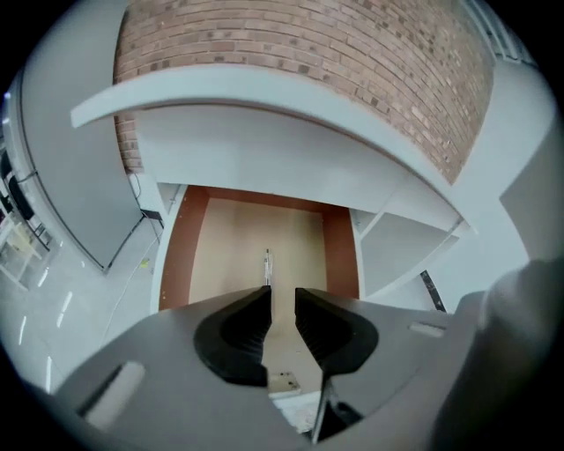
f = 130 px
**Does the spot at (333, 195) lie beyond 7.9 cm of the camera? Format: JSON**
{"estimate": true}

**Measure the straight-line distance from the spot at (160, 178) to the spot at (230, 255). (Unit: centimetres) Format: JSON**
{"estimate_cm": 17.6}

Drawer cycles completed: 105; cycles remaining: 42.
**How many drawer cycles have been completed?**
105 cycles

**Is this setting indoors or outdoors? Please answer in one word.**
Indoors

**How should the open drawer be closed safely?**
Push its front panel gently and evenly, after ensuring that the gripper is clear of it.

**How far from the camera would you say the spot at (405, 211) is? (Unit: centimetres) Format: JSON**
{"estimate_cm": 18.2}

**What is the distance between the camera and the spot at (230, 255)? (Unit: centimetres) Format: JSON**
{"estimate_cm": 24.4}

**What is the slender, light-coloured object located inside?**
Inside the open drawer

